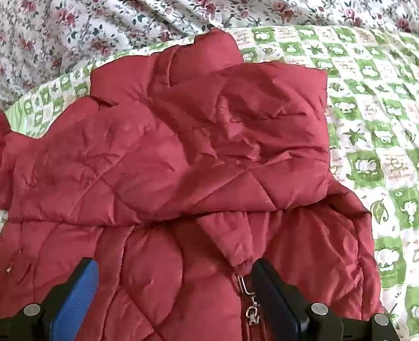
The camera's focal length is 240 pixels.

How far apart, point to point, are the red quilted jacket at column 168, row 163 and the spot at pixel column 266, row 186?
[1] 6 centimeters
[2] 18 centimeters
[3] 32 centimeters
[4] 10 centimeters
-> 4
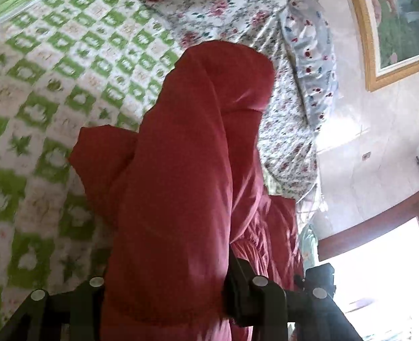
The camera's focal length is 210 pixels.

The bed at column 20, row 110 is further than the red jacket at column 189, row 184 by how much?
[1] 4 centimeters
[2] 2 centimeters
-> 1
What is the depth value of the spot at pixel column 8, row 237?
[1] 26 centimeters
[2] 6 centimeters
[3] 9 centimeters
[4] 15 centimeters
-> 3
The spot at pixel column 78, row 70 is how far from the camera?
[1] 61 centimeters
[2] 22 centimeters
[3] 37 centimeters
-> 2
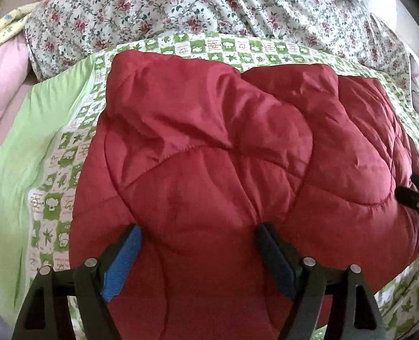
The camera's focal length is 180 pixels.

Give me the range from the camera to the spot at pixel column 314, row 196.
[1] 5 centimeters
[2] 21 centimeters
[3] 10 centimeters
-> 3
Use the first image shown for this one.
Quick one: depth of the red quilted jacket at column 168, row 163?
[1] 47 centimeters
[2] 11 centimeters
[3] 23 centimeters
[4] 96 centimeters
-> 3
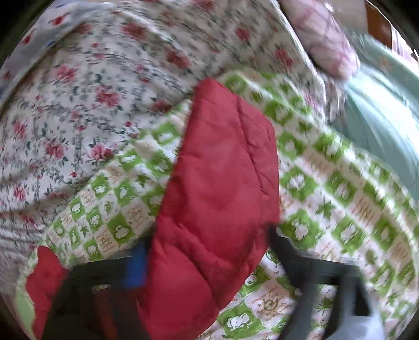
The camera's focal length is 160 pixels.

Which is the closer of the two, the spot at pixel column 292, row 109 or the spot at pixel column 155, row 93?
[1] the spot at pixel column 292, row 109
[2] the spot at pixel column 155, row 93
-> 1
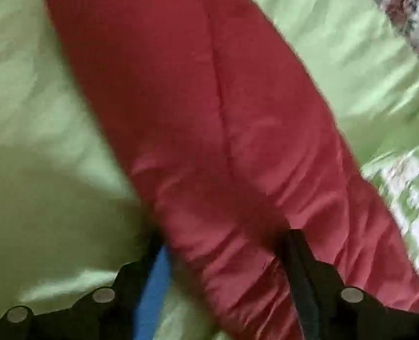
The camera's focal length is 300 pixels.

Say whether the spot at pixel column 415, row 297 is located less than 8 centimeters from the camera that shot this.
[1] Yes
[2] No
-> 2
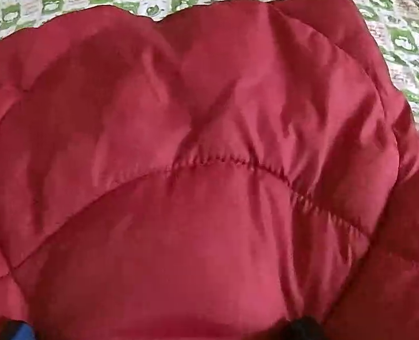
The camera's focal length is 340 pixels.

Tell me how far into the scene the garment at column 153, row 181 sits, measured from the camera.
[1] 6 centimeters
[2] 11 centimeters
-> 2
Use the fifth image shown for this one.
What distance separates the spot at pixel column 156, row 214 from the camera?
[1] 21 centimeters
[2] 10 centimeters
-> 2
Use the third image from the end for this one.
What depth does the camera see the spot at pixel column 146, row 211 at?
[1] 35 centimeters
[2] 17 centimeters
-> 2
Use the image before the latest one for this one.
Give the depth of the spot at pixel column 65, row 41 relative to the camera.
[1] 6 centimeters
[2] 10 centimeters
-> 2
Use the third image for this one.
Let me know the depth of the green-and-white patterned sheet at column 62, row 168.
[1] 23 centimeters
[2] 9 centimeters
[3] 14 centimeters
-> 1
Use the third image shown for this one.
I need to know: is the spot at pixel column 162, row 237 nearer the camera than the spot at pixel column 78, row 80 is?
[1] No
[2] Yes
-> 2
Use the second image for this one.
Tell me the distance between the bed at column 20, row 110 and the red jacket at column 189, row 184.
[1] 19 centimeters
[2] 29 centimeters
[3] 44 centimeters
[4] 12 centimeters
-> 1
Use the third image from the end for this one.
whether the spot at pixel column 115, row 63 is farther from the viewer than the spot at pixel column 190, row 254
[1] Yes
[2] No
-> 1
